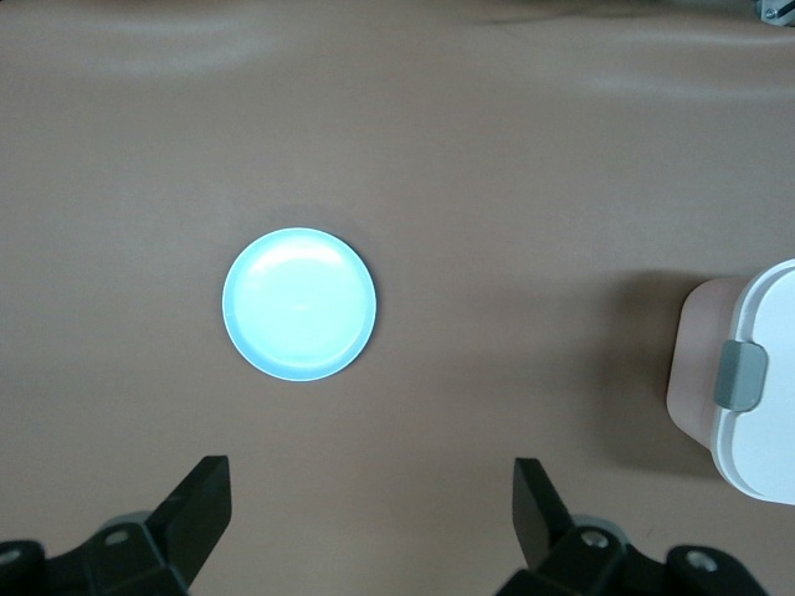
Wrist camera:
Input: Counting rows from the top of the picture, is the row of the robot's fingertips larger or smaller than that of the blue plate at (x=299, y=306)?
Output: Larger
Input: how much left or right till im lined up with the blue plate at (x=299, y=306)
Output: Left 11.5 cm
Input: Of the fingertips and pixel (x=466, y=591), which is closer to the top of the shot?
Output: The fingertips
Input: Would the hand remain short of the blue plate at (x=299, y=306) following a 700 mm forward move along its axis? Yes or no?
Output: No
